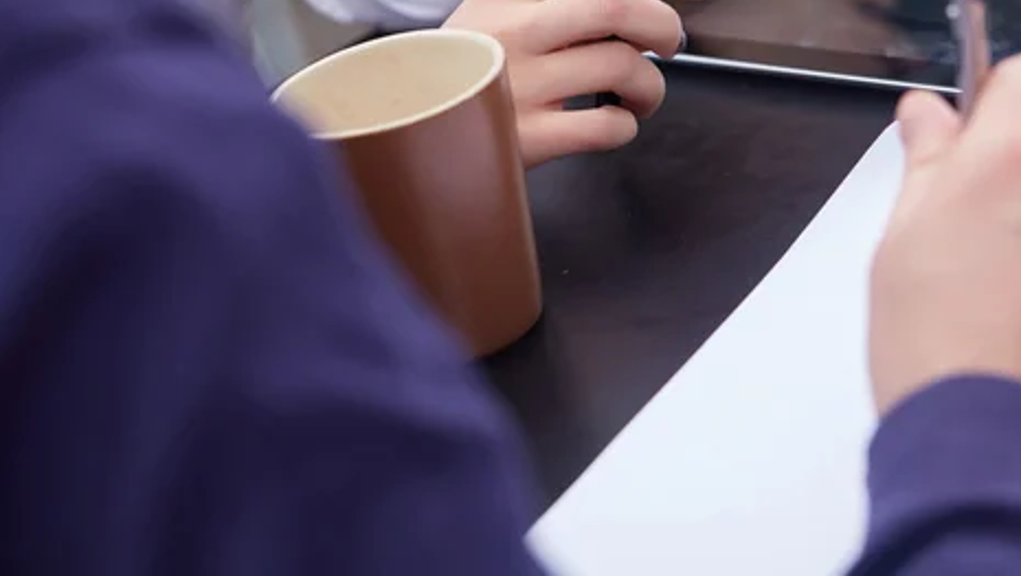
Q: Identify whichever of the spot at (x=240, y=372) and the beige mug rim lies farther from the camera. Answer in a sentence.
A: Seen from the camera, of the spot at (x=240, y=372) and the beige mug rim the further one is the beige mug rim.
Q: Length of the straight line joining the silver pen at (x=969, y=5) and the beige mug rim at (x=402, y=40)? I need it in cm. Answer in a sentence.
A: The distance from the silver pen at (x=969, y=5) to the beige mug rim at (x=402, y=40) is 20.7 cm.
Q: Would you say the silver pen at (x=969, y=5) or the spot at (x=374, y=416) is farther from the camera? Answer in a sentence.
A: Of the silver pen at (x=969, y=5) and the spot at (x=374, y=416), the one sitting further away is the silver pen at (x=969, y=5).
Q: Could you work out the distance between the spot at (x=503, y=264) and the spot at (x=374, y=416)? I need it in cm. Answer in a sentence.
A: In the real scene, the spot at (x=503, y=264) and the spot at (x=374, y=416) are separated by 29.8 cm, point to point.
